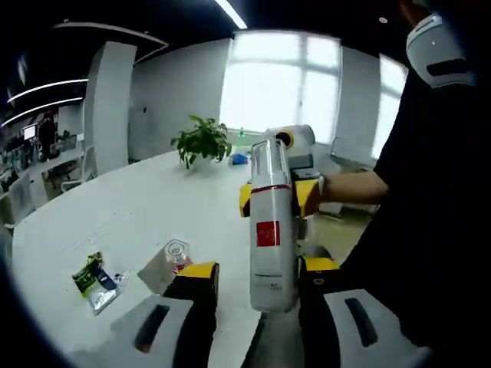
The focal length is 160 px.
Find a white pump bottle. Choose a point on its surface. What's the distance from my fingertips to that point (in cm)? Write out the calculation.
Where the fingertips would meet: pixel (245, 246), depth ~ 12.4 cm
White pump bottle: pixel (271, 222), depth ~ 9.6 cm
Forward = object depth - fingertip depth = 9.6 - 12.4 = -2.8 cm
Right of the fingertips ~ 1.6 cm
Down from the fingertips ~ -2.7 cm
Total distance = sqrt(forward**2 + right**2 + down**2) = sqrt((-2.8)**2 + 1.6**2 + (-2.7)**2) = 4.2 cm
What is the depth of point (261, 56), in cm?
191.6
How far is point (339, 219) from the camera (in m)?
2.089
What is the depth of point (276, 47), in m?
1.796
